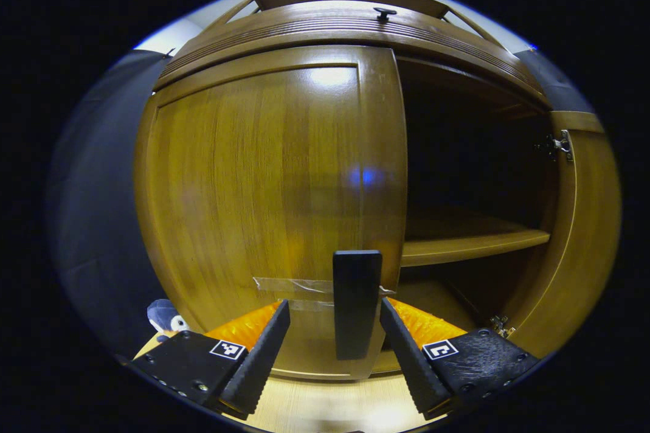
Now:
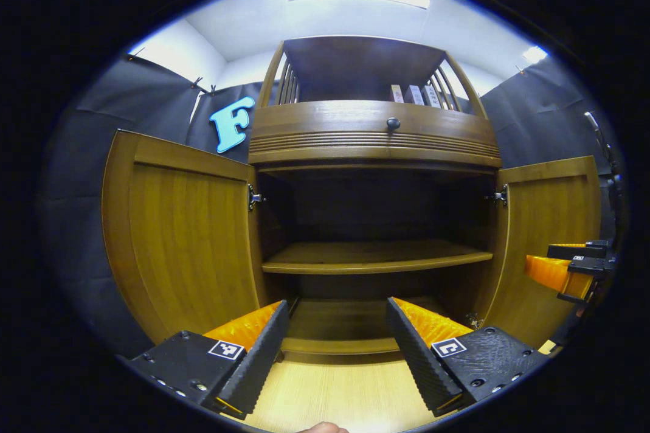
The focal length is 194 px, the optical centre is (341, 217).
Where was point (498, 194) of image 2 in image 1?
[557, 143]
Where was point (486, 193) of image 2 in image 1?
[538, 140]
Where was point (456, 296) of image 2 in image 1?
[480, 290]
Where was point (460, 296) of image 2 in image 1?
[486, 291]
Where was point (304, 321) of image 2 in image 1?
hidden
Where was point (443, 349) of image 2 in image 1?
on the gripper
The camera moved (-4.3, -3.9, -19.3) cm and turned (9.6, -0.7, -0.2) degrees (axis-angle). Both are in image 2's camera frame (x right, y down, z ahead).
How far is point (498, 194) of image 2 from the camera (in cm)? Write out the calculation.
Same point in image 1: (557, 143)
Lens distortion: too large to triangulate
Depth: about 30.7 cm
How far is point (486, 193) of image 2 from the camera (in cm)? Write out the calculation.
Same point in image 1: (538, 140)
Lens distortion: too large to triangulate
Depth: about 36.2 cm
